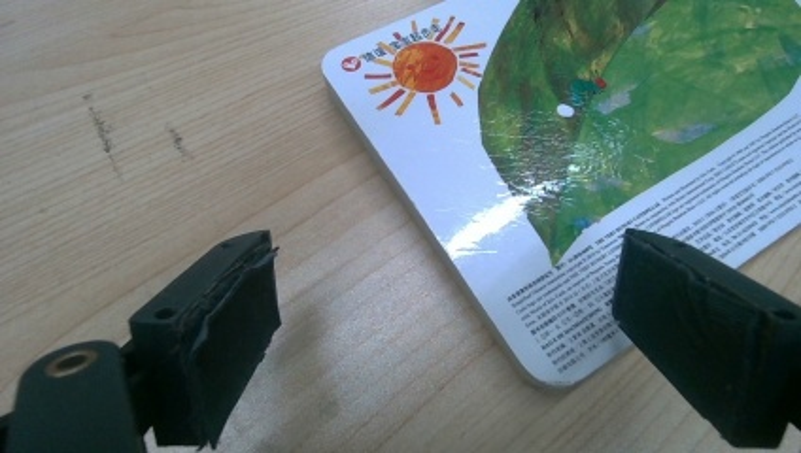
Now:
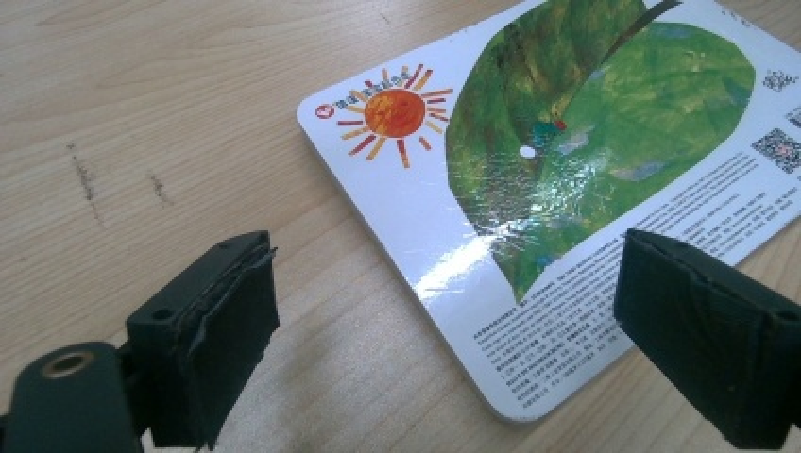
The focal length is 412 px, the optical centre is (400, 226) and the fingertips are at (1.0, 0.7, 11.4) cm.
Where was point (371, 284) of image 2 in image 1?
[398, 243]
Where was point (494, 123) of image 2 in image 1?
[529, 80]
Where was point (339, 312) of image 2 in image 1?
[365, 272]
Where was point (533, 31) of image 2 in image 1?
out of view
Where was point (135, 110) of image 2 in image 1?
[151, 61]
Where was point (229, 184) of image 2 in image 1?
[251, 138]
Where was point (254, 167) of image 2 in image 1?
[276, 121]
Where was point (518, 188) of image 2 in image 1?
[554, 148]
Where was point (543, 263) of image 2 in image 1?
[580, 226]
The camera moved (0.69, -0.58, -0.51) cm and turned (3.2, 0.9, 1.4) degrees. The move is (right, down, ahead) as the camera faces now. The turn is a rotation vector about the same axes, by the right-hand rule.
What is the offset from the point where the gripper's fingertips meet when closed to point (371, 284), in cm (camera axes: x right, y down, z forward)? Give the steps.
Same point in image 1: (398, 243)
Lens distortion: small
Corrected for the turn = (398, 243) rotated by (-3.2, -0.9, -1.4) degrees = (392, 266)
Shift in x = 392 - 371 = 21 px
Pixels from centre = 392 - 400 = -8 px
Depth = (focal length · move right - pixels from centre · move ahead) / shift = (412 · 0.69 - (-8) · (-0.51)) / 21 = (284.28 - 4.08) / 21 = 280.2 / 21 = 13.3 cm
Right of the camera = (x - centre x) · depth / focal length = (371 - 400) · 13.3 / 412 = -0.9 cm
Down from the camera = (y - centre y) · depth / focal length = (284 - 226) · 13.3 / 412 = 1.9 cm
Offset = (right, down, depth) - fingertips = (-0.9, 1.9, 13.3) - (1.0, 0.7, 11.4) = (-1.9, 1.2, 1.9) cm
Between the fingers? no
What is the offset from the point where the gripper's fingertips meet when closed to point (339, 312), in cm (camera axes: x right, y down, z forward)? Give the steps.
Same point in image 1: (365, 272)
Lens distortion: small
Corrected for the turn = (365, 272) rotated by (-3.2, -0.9, -1.4) degrees = (360, 296)
Shift in x = 360 - 339 = 21 px
Pixels from centre = 360 - 400 = -40 px
Depth = (focal length · move right - pixels from centre · move ahead) / shift = (412 · 0.69 - (-40) · (-0.51)) / 21 = (284.28 - 20.4) / 21 = 263.88 / 21 = 12.6 cm
Right of the camera = (x - centre x) · depth / focal length = (339 - 400) · 12.6 / 412 = -1.9 cm
Down from the camera = (y - centre y) · depth / focal length = (312 - 226) · 12.6 / 412 = 2.6 cm
Offset = (right, down, depth) - fingertips = (-1.9, 2.6, 12.6) - (1.0, 0.7, 11.4) = (-2.9, 1.9, 1.2) cm
Between the fingers? no
